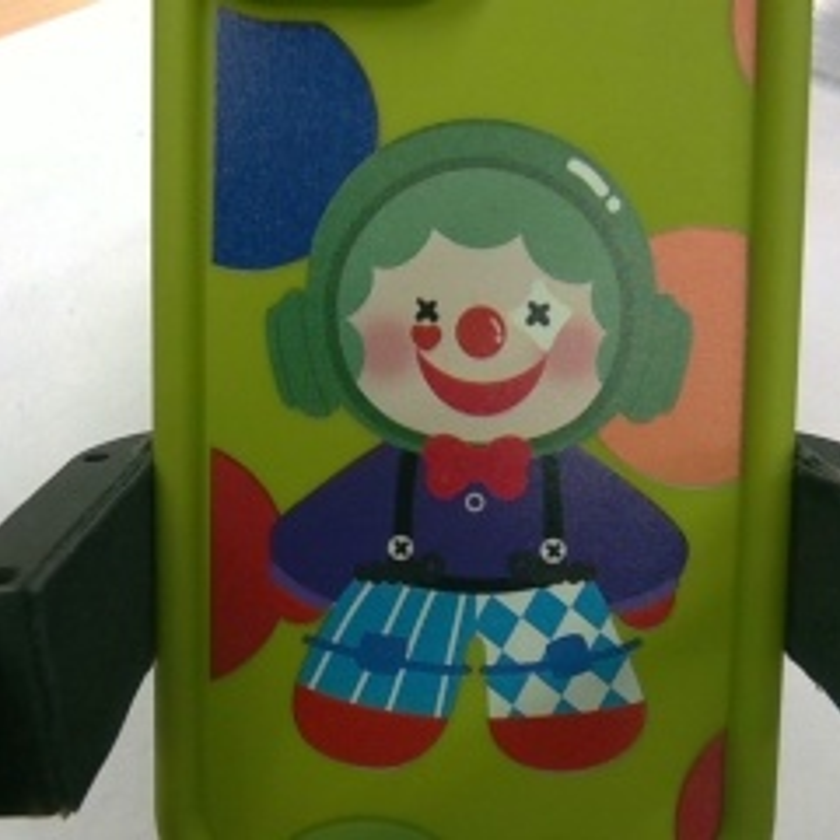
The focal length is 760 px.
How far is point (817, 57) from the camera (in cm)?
32.0
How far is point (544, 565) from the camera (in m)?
0.083
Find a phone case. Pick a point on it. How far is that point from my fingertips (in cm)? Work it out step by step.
Where the fingertips would meet: pixel (464, 470), depth ~ 11.4 cm
Phone case: pixel (477, 183), depth ~ 7.9 cm
Forward = object depth - fingertip depth = 7.9 - 11.4 = -3.5 cm
Right of the fingertips ~ -0.1 cm
Down from the fingertips ~ -3.2 cm
Straight-line distance = sqrt(forward**2 + right**2 + down**2) = sqrt((-3.5)**2 + (-0.1)**2 + (-3.2)**2) = 4.7 cm
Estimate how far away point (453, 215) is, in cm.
7.9
